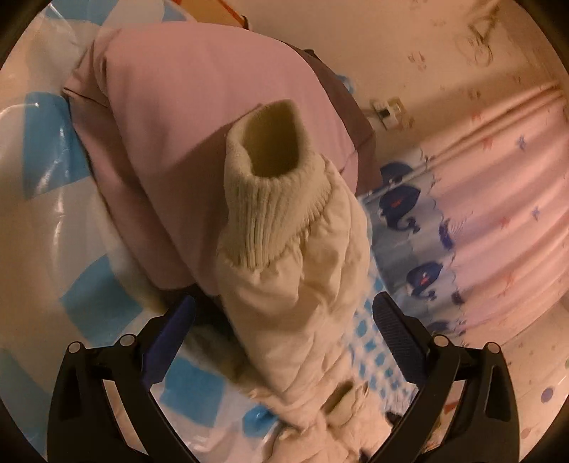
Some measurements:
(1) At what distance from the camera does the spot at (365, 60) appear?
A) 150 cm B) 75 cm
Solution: B) 75 cm
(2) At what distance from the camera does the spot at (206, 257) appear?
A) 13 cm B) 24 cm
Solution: A) 13 cm
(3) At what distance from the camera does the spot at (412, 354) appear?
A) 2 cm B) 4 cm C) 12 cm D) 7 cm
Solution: D) 7 cm
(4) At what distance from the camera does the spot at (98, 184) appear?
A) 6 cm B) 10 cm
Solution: B) 10 cm
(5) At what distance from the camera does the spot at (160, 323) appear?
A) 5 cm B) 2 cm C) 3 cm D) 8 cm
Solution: D) 8 cm
